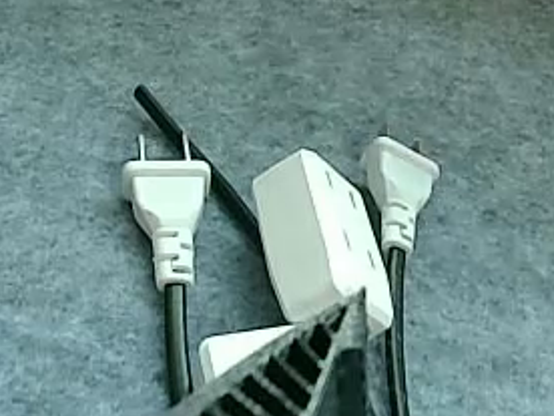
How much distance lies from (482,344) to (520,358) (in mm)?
11

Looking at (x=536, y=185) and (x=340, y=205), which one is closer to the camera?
(x=340, y=205)

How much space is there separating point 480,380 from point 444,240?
0.049m

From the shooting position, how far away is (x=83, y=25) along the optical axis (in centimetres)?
30.6

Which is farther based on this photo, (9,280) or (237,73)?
(237,73)

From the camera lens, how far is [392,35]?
1.101ft

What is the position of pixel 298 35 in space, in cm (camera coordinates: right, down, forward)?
(0.7, -6.1, 32.4)

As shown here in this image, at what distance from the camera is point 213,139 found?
0.915ft

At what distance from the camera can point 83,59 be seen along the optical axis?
0.294m

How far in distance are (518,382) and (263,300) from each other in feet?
0.231

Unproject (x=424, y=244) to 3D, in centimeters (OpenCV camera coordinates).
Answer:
(4.3, 1.1, 26.3)

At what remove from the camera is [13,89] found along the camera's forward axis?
27.9cm

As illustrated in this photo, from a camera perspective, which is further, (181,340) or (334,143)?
(334,143)

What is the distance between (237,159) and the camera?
27.5cm

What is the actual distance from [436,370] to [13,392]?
3.95 inches

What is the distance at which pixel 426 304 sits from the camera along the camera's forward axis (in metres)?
0.247

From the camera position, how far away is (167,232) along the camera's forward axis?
0.778 feet
